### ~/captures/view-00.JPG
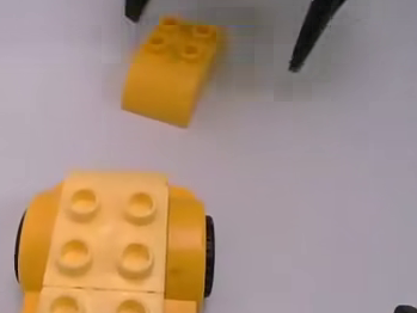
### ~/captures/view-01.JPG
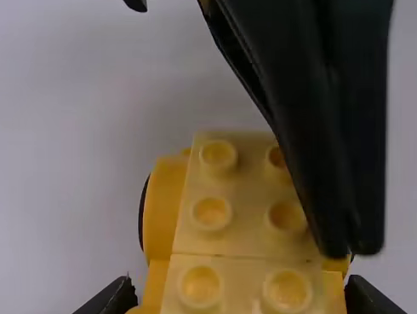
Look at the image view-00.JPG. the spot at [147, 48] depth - 20.9 cm
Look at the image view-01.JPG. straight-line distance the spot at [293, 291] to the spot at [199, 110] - 10.7 cm
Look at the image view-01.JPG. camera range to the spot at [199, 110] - 15.6 cm
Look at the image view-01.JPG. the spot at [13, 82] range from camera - 17.6 cm
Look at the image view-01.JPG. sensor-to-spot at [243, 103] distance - 15.8 cm
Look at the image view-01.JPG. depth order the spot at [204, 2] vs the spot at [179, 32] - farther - the spot at [179, 32]
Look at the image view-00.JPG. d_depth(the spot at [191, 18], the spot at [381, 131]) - 4.2 cm
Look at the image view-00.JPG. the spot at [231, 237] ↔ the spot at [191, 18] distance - 13.9 cm
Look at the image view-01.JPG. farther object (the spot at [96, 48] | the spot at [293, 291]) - the spot at [96, 48]
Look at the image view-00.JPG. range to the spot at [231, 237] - 17.6 cm
